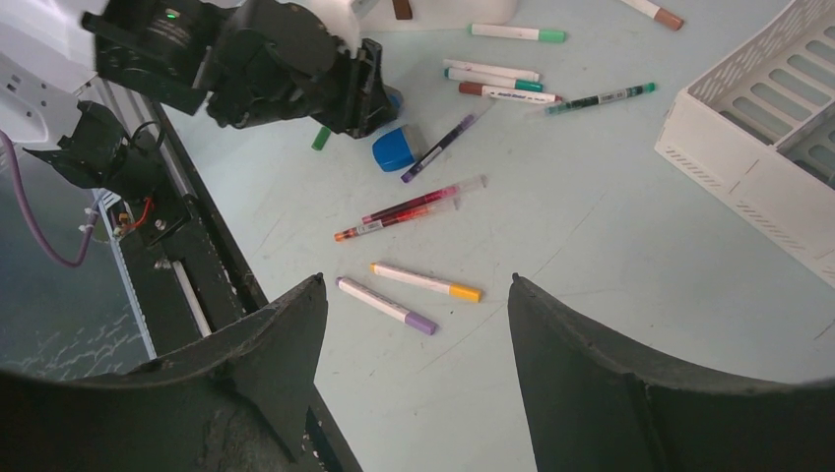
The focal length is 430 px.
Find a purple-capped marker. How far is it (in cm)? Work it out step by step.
Pixel: (401, 314)
Edge pixels: (335, 280), (435, 330)
Apparent size = sqrt((435 - 335)^2 + (330 - 280)^2) = 112 px
Real size: about 12.2 cm
Distance = focal length * real size / apparent size = 430 * 12.2 / 112 = 46.8 cm
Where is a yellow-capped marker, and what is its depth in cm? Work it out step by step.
Pixel: (459, 290)
Edge pixels: (370, 267), (480, 297)
Apparent size = sqrt((480 - 370)^2 + (297 - 267)^2) = 114 px
Real size: about 12.2 cm
Distance = focal length * real size / apparent size = 430 * 12.2 / 114 = 46.0 cm
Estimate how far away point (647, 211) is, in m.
0.414
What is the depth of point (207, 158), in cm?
59.8
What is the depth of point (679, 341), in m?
0.366
